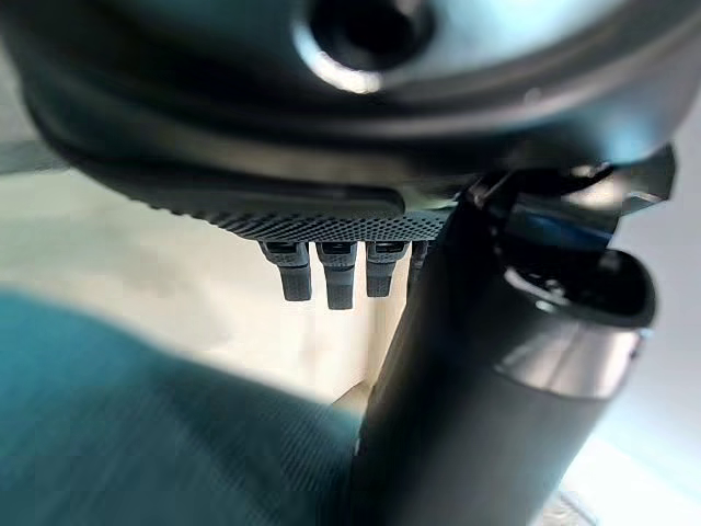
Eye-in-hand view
Question: What's the distance to the spot at column 203, row 390 from the camera position? [metres] Answer in a sentence.
Answer: Looking through the camera, the spot at column 203, row 390 is about 0.083m away.

Question: Please report the distance between the lens and the spot at column 514, row 418. [metres] Answer in a sentence.
Answer: The estimated depth of the spot at column 514, row 418 from the camera is 0.063m.

Question: How much farther from the viewer is the spot at column 277, row 214 than the spot at column 286, row 18? [metres] Answer in a sentence.
Answer: Along the viewing axis, the spot at column 277, row 214 lies beyond the spot at column 286, row 18 by 0.029m.

Question: Please tell me the depth of the spot at column 473, row 431 as seen from the camera. [metres] Answer in a sentence.
Answer: The spot at column 473, row 431 is at a depth of 0.068m.

Question: Distance from the spot at column 413, row 190 to the spot at column 277, row 214? [metres] Answer in a sentence.
Answer: Taking depth into account, the spot at column 277, row 214 and the spot at column 413, row 190 are 0.029m apart.

Question: So how far is the spot at column 526, row 510 from the spot at column 286, row 18? [metres] Answer in a sentence.
Answer: The 3D distance between the spot at column 526, row 510 and the spot at column 286, row 18 comes to 0.102m.

Question: depth from camera for the spot at column 526, row 510
[metres] Answer in a sentence.
Answer: The distance between the lens and the spot at column 526, row 510 is 0.075m.

